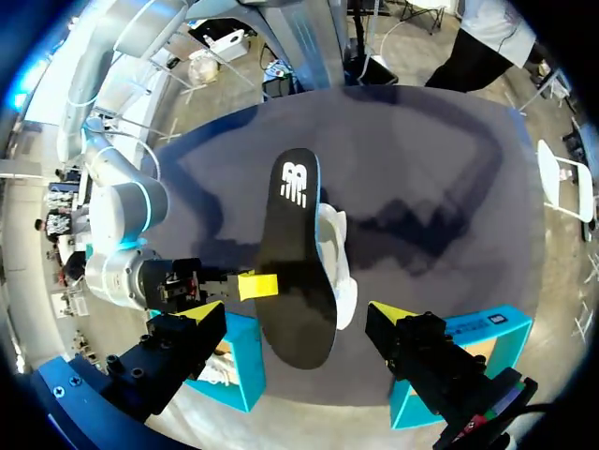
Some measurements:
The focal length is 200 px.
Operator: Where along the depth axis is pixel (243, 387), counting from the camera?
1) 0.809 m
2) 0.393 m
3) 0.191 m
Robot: 2) 0.393 m
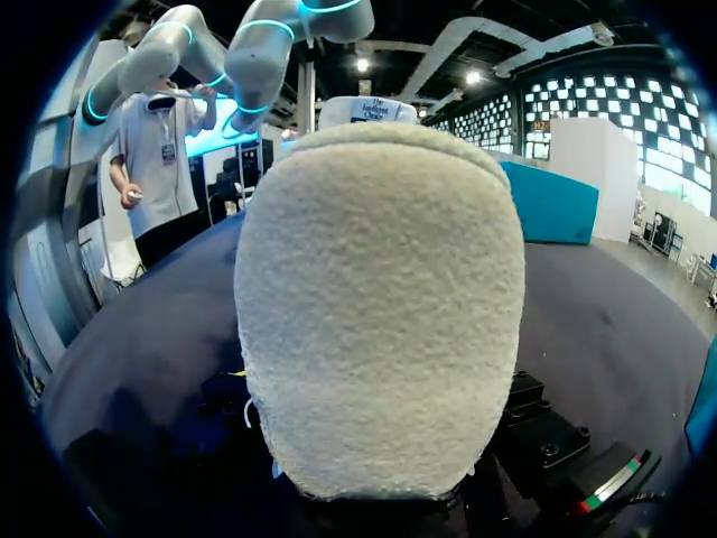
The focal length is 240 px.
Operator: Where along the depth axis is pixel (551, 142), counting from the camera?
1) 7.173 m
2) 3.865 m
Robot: 2) 3.865 m
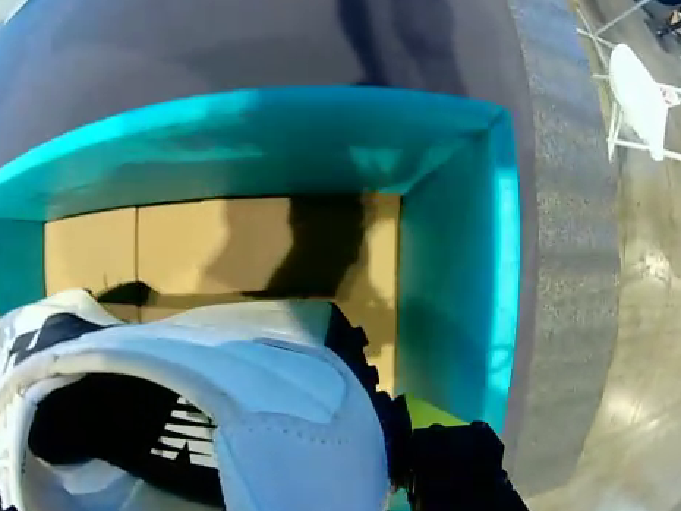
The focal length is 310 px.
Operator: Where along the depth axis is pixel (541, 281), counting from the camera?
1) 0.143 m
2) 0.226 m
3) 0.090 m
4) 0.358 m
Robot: 2) 0.226 m
